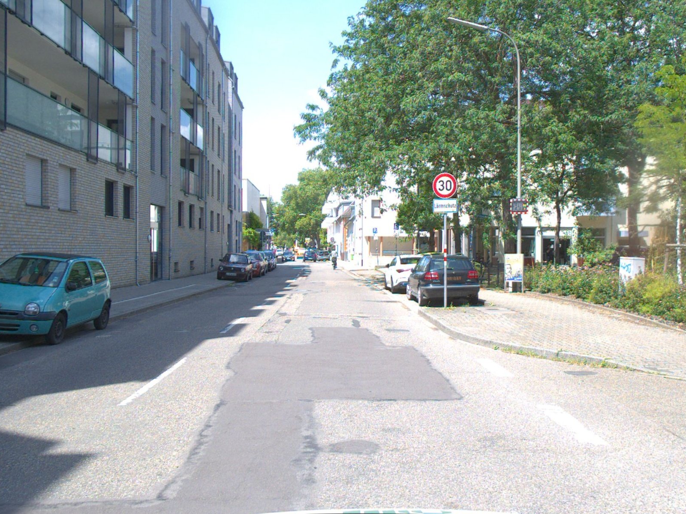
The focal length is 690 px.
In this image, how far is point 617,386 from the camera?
795cm

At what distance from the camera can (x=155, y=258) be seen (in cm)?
3113

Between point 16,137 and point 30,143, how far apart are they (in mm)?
816

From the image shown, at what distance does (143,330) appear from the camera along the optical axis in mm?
13968

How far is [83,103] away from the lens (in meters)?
27.3

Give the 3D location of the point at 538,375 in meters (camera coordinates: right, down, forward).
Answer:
(2.45, 1.42, 8.63)

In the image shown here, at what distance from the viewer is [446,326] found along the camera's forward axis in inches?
547

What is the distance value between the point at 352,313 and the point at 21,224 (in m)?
8.59

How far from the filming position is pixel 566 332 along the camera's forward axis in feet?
41.2

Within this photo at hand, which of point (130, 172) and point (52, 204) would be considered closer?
point (52, 204)

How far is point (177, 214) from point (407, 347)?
25411 mm

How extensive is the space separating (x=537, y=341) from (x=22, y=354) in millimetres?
8271

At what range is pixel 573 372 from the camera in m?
9.07

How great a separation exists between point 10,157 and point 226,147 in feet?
115

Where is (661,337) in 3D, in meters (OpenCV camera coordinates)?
(5.50, 1.33, 11.84)

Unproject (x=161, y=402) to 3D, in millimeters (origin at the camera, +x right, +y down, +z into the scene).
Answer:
(-1911, 1460, 7352)

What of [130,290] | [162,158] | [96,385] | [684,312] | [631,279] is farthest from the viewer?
[162,158]

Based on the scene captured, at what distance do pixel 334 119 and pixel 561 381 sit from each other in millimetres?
23685

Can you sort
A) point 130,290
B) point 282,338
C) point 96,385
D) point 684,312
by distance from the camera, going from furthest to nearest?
point 130,290 → point 684,312 → point 282,338 → point 96,385

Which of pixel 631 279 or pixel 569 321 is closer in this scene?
pixel 569 321

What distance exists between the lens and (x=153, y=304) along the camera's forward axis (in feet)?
66.4

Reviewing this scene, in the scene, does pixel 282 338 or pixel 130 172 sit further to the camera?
pixel 130 172

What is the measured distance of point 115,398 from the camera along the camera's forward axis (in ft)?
24.8
